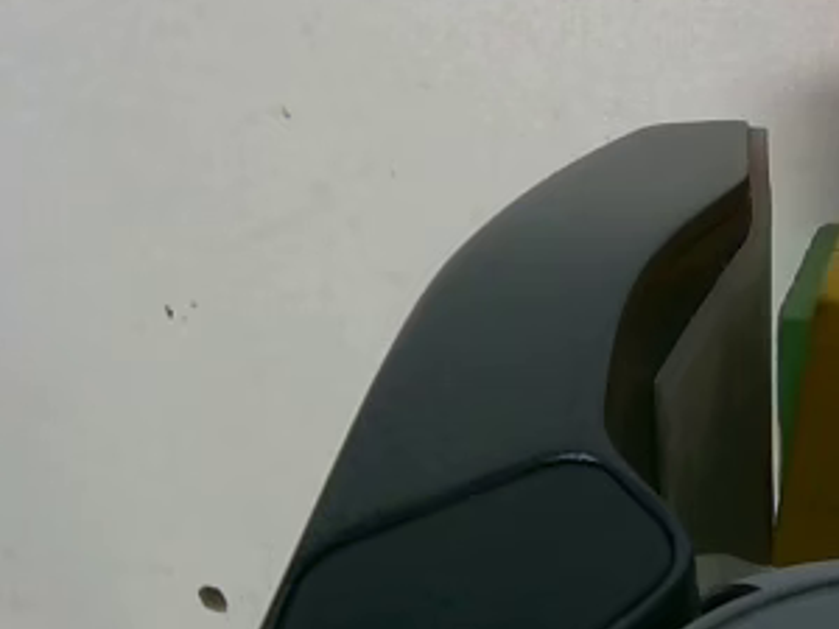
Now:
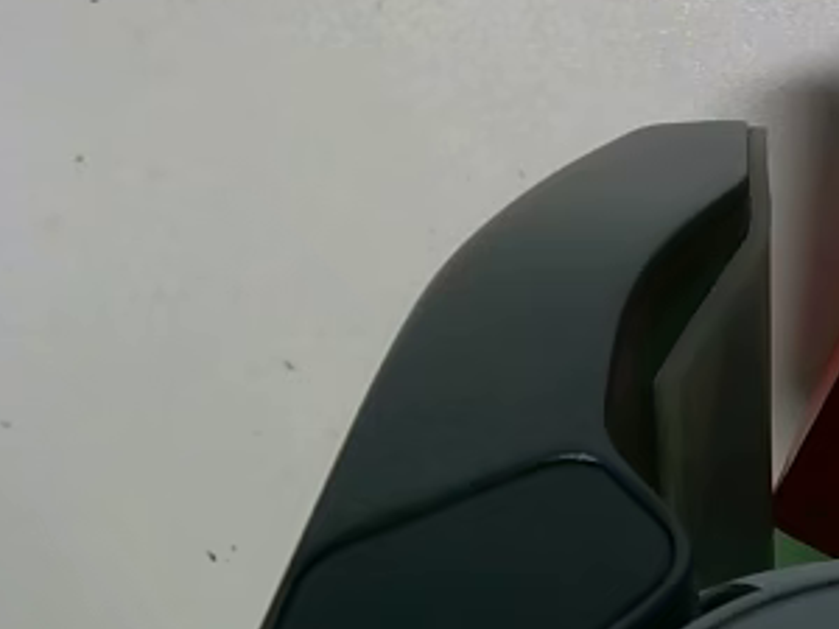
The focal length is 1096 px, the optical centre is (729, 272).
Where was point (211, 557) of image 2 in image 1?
[176, 308]
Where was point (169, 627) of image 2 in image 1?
[118, 382]
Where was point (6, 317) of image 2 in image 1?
[1, 35]
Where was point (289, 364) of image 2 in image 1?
[295, 105]
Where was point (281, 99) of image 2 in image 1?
out of view
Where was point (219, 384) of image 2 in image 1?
[218, 122]
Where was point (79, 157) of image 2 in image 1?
out of view
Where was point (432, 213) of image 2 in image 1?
out of view
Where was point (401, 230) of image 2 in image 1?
out of view
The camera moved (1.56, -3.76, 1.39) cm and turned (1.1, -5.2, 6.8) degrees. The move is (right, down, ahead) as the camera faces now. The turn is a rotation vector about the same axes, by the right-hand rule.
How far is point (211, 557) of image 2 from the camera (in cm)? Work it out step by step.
Same point in image 1: (176, 308)
Lens distortion: small
Without the rotation = (176, 308) rotated by (-1.1, 5.2, -6.8) degrees = (304, 384)
Disparity in y = 384 − 557 = -173 px
Pixels from centre = 384 − 272 = 112 px
Depth = (focal length × move down − pixels from centre × move ahead) ÷ disparity = (1096 × (-3.76) − 112 × 1.39) ÷ (-173) = (-4120.96 − 155.68) ÷ (-173) = -4276.64 ÷ (-173) = 24.7 cm
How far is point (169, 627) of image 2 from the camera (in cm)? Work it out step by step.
Same point in image 1: (118, 382)
Lens distortion: small
Without the rotation = (118, 382) rotated by (-1.1, 5.2, -6.8) degrees = (258, 461)
Disparity in y = 461 − 627 = -166 px
Pixels from centre = 461 − 272 = 189 px
Depth = (focal length × move down − pixels from centre × move ahead) ÷ disparity = (1096 × (-3.76) − 189 × 1.39) ÷ (-166) = (-4120.96 − 262.71) ÷ (-166) = -4383.67 ÷ (-166) = 26.4 cm
